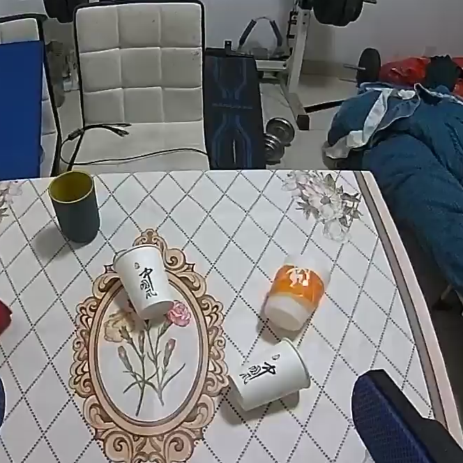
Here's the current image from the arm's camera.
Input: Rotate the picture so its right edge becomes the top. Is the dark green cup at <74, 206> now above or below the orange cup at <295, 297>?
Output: below
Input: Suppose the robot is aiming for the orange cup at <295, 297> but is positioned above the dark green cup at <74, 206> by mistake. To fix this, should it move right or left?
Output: right
